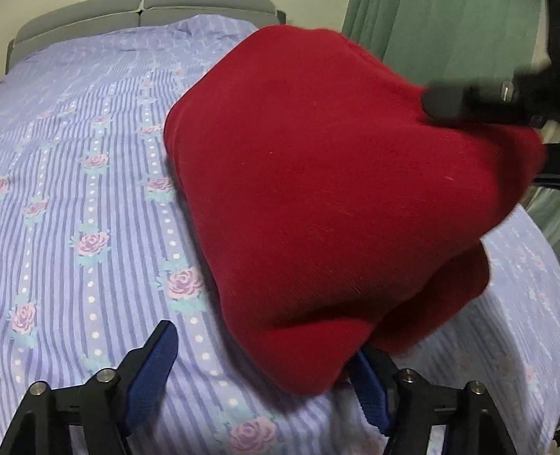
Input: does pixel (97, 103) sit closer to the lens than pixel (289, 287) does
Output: no
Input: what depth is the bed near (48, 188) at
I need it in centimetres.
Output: 13.8 cm
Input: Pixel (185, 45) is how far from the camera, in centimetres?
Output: 71.2 cm
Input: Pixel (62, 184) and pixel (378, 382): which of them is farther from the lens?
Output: pixel (62, 184)
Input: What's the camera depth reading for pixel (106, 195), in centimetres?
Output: 15.0 cm
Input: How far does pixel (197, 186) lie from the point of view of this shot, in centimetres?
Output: 12.5 cm
